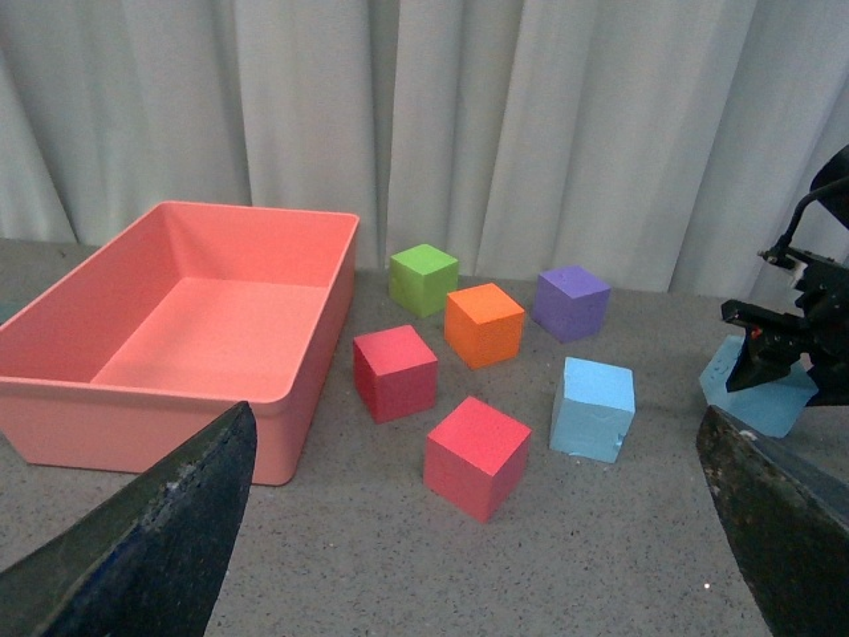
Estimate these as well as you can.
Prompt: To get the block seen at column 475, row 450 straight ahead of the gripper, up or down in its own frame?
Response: down

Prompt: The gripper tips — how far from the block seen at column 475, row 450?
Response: 30.1 centimetres

